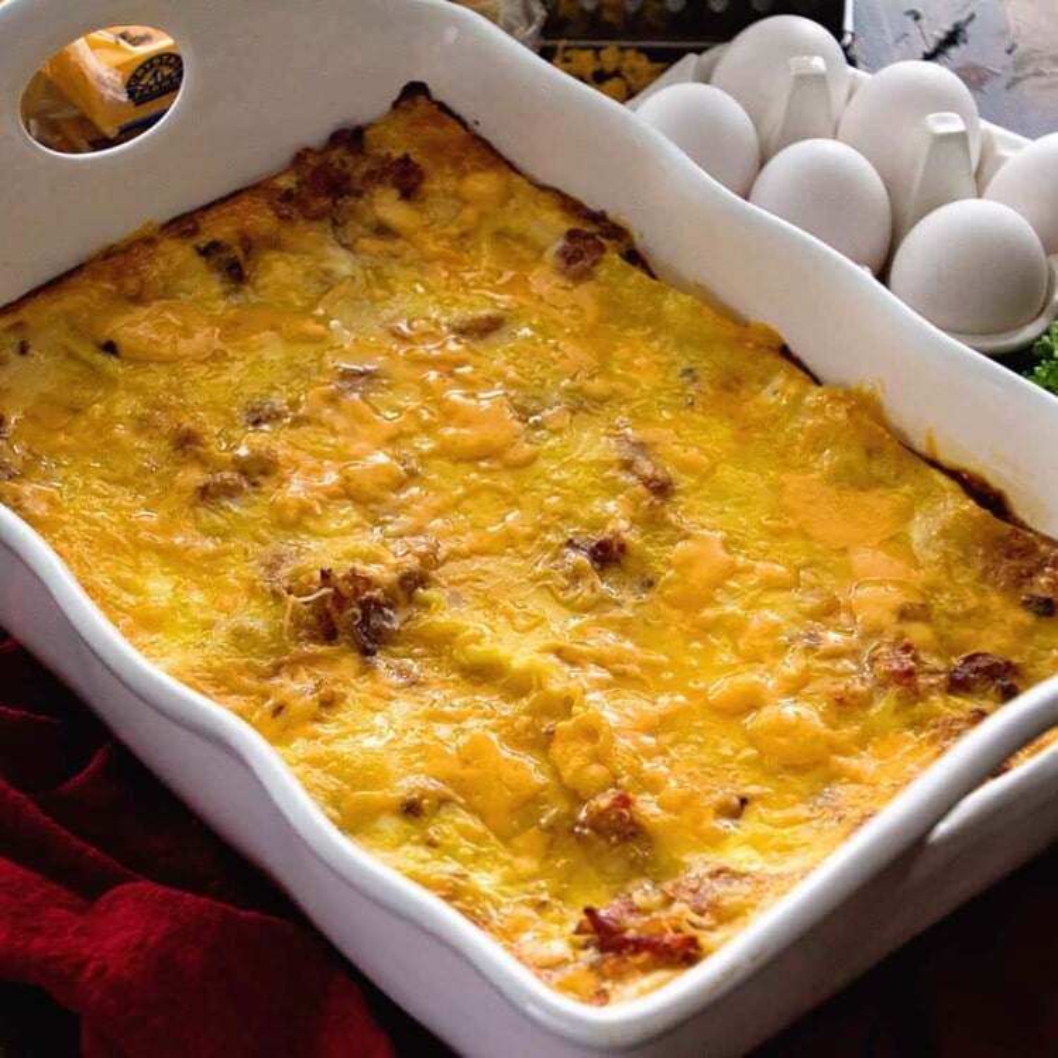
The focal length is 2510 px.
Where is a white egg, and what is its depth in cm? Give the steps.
Pixel: (830, 198)
Endpoints: (772, 158), (889, 239)
Apparent span = sqrt((889 - 772)^2 + (239 - 158)^2) = 142 px
Physical span ≈ 4.8 cm
Distance from the camera = focal length * physical span / apparent span = 2510 * 4.8 / 142 = 84.8 cm
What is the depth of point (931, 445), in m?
0.74
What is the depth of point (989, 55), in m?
1.00
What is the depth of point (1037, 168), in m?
0.85
